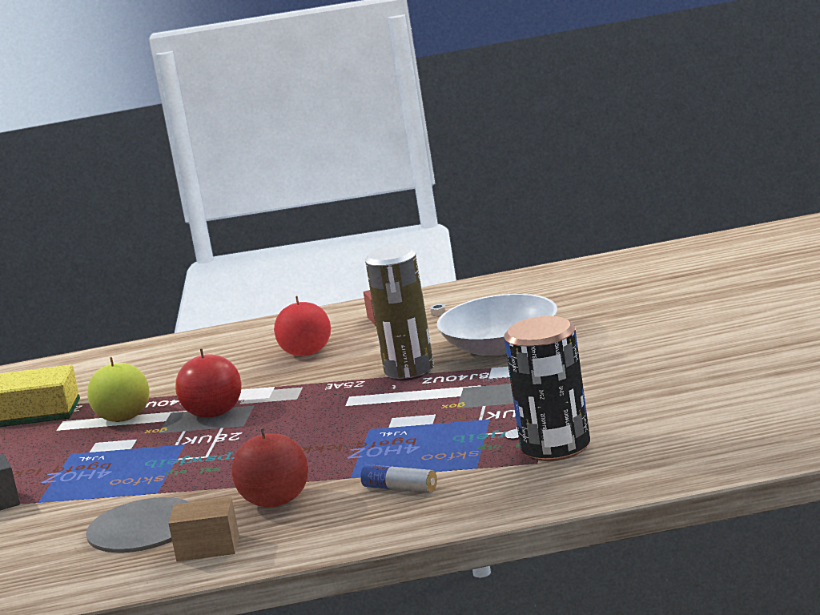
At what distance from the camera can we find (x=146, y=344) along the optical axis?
2467 millimetres

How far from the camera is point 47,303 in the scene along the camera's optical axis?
16.408 ft

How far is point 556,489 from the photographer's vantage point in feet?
6.367

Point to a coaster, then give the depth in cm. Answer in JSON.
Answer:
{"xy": [133, 526], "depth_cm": 199.6}

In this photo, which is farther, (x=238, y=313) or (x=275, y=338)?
(x=238, y=313)

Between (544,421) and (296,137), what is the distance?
1637 mm

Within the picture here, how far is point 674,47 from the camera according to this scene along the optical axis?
634.5cm

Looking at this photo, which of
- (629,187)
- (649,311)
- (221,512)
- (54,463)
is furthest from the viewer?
(629,187)

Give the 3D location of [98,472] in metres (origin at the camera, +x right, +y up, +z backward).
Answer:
(-0.308, -0.164, -2.137)

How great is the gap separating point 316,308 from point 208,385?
0.641 ft

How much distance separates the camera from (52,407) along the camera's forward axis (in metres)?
2.282

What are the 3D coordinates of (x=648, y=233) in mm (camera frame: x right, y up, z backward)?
(532, 165, -4814)

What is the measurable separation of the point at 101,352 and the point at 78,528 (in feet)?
1.547

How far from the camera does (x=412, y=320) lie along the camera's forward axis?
221.8 cm

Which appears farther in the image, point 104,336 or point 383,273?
point 104,336

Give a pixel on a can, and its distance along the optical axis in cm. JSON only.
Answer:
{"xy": [399, 312], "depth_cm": 221.2}

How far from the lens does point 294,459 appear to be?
1974 mm

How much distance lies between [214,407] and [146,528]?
0.241 meters

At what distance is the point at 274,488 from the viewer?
6.449 feet
